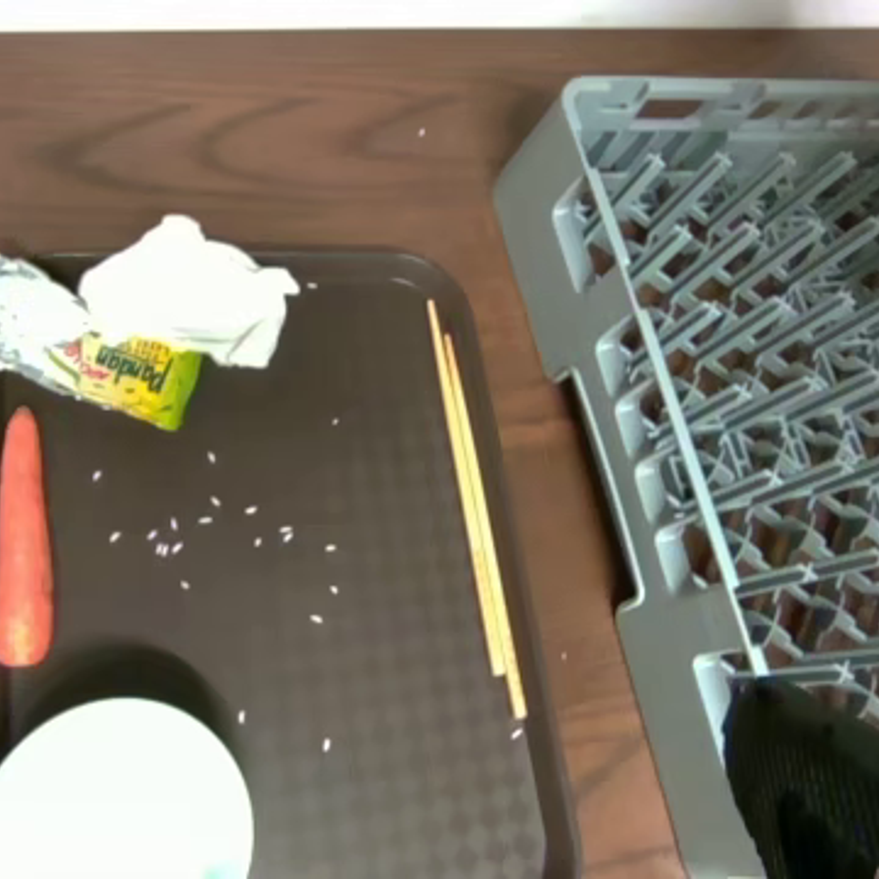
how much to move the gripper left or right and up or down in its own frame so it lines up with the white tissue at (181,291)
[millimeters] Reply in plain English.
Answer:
The sideways and vertical offset from the gripper's axis to the white tissue at (181,291) is 98 millimeters left and 52 millimeters down.
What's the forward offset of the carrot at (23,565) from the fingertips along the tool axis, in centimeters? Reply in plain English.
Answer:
Along where the gripper points, the separation between its tips and the carrot at (23,565) is 25.4 centimeters.
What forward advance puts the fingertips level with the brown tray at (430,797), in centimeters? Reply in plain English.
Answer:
The brown tray at (430,797) lies ahead of the gripper tips, along the gripper axis, by 22.6 centimeters.
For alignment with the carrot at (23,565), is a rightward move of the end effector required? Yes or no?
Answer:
no
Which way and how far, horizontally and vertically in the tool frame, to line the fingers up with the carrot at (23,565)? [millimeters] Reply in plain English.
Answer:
In the gripper's own frame, pointing the fingers straight at the carrot at (23,565) calls for a shift of 163 millimeters left and 156 millimeters down.
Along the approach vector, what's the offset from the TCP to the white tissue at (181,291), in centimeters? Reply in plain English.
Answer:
Along the gripper's pointing direction, the white tissue at (181,291) lies ahead of the fingertips by 37.8 centimeters.
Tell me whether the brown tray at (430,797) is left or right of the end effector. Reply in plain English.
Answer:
To reach the brown tray at (430,797), the hand has to go right.
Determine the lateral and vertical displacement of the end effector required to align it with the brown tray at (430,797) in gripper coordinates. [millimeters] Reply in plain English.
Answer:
The in-plane displacement from the gripper axis to the brown tray at (430,797) amounts to 43 millimeters right and 287 millimeters down.
